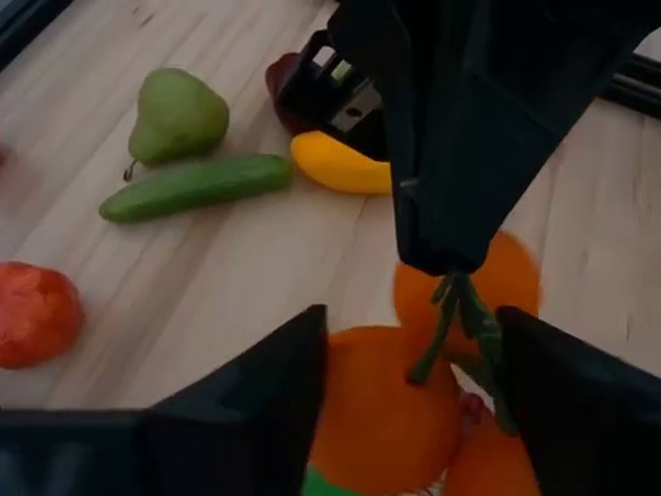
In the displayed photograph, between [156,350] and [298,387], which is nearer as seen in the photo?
[298,387]

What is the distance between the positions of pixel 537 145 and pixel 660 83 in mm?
595

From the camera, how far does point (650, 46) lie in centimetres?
55.7

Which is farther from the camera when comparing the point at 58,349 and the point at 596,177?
the point at 596,177

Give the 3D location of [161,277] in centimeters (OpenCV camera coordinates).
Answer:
(-14.3, 2.6, 39.8)

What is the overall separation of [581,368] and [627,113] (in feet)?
1.899

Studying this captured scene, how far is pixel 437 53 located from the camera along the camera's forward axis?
94mm

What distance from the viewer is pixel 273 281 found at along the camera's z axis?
401mm

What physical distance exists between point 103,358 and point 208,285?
0.096m

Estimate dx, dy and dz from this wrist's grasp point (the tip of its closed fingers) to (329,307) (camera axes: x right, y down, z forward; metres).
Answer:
(-0.021, 0.033, 0.286)

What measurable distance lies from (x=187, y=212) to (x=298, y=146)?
11.8cm

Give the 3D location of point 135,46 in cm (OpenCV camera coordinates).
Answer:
(-21.0, -21.9, 50.5)

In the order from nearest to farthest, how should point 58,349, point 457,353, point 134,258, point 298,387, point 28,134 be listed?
point 298,387
point 457,353
point 58,349
point 134,258
point 28,134

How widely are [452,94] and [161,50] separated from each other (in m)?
0.503

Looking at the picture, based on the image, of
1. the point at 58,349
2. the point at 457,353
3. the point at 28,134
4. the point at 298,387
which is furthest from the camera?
the point at 28,134

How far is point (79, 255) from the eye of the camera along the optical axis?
1.322 feet

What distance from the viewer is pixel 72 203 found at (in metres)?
0.423

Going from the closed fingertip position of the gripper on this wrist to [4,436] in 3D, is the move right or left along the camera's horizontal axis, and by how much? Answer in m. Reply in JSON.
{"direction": "left", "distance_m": 0.046}

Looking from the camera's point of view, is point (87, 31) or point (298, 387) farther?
point (87, 31)

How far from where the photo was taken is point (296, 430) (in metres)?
0.080

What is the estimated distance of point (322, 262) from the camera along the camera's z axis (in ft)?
1.347

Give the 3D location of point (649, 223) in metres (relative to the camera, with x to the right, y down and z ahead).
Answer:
(0.344, -0.026, 0.446)

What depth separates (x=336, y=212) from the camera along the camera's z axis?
432mm

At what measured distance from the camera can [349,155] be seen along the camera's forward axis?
40.5 cm

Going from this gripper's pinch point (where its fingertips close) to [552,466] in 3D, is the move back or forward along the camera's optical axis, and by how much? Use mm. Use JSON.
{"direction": "back", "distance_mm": 32}

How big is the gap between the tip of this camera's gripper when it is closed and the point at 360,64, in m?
0.075
